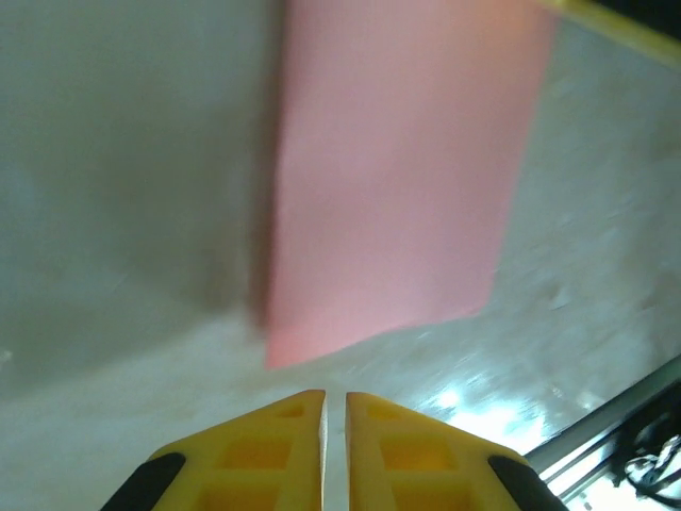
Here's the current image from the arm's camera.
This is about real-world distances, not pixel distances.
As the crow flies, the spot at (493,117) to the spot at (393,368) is 94mm.
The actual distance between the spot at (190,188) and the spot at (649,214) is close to 230mm.
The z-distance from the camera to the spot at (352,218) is 123mm.
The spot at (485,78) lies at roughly 129mm from the camera.
